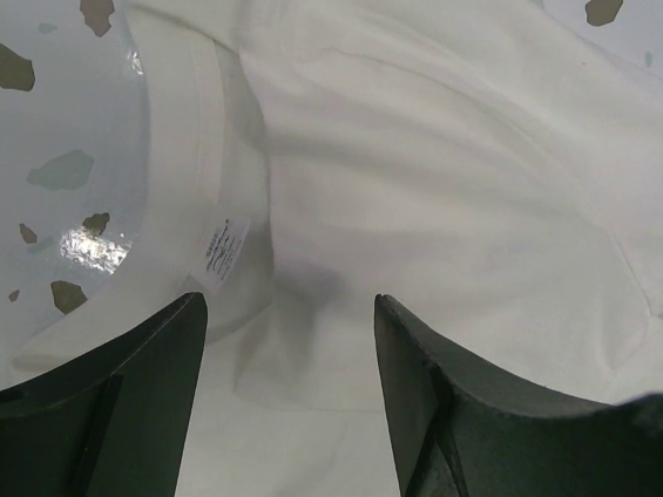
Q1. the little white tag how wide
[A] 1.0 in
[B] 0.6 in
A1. [B] 0.6 in

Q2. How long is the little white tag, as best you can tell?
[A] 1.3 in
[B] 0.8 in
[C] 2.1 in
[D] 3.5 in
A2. [A] 1.3 in

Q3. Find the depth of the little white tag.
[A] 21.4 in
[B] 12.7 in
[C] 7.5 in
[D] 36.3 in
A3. [C] 7.5 in

